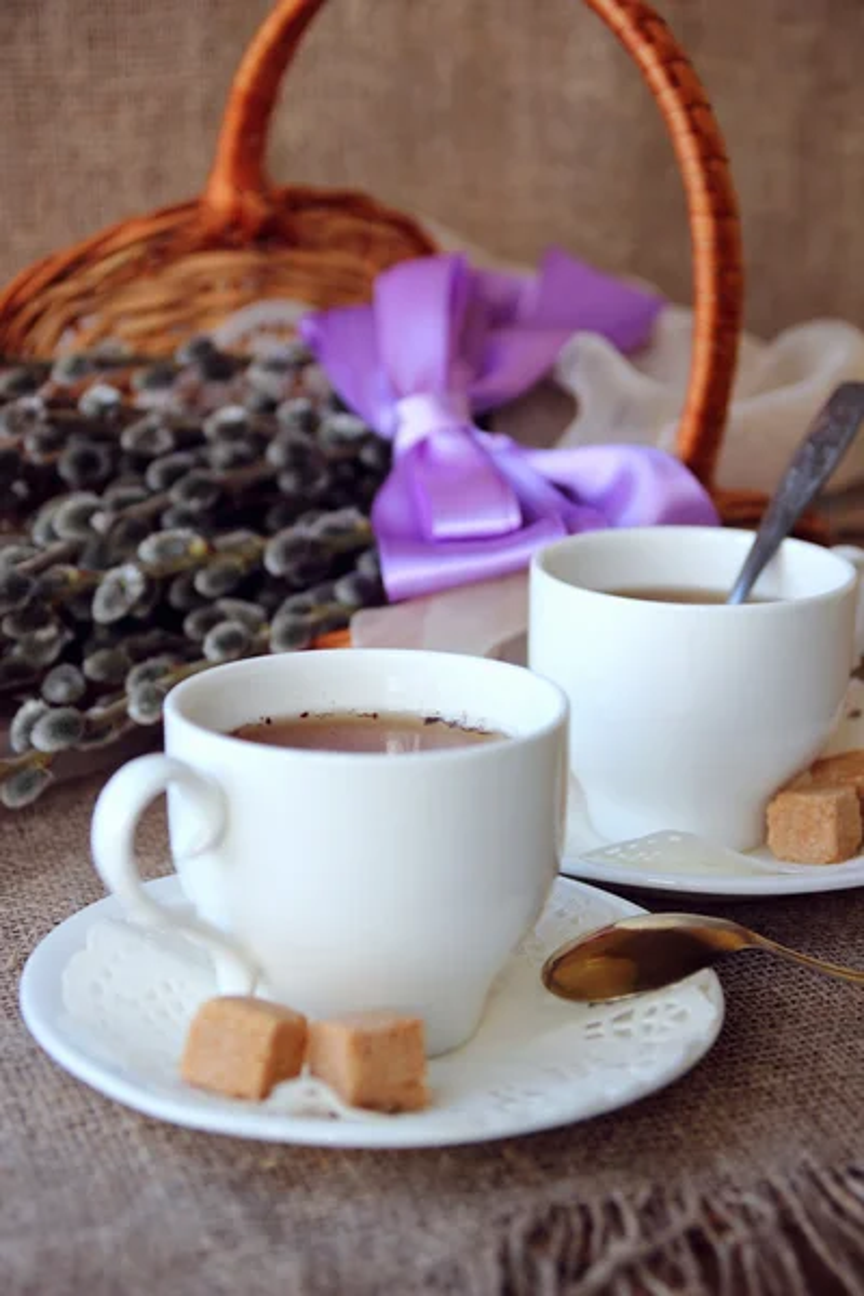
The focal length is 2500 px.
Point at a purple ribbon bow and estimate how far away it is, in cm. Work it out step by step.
Pixel: (469, 372)
Edge pixels: (379, 277), (573, 532)
Apparent size = √((573 - 379)² + (532 - 277)²) = 320 px
Real size ≈ 10.7 cm
Depth = focal length × real size / apparent size = 2500 × 10.7 / 320 = 83.6 cm
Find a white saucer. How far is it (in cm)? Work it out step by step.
Pixel: (476, 1085)
Edge pixels: (29, 1020), (703, 1053)
Apparent size = √((703 - 29)² + (1053 - 1020)²) = 675 px
Real size ≈ 14.2 cm
Depth = focal length × real size / apparent size = 2500 × 14.2 / 675 = 52.6 cm
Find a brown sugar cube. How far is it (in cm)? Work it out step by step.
Pixel: (243, 1046)
Edge pixels: (184, 1057), (305, 1037)
Apparent size = √((305 - 184)² + (1057 - 1037)²) = 123 px
Real size ≈ 2.5 cm
Depth = focal length × real size / apparent size = 2500 × 2.5 / 123 = 50.8 cm
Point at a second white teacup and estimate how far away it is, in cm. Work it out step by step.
Pixel: (353, 832)
Edge pixels: (93, 828), (560, 837)
Apparent size = √((560 - 93)² + (837 - 828)²) = 467 px
Real size ≈ 9.7 cm
Depth = focal length × real size / apparent size = 2500 × 9.7 / 467 = 51.9 cm
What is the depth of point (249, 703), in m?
0.569
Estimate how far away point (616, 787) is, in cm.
64.9
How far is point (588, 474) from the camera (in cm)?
80.4
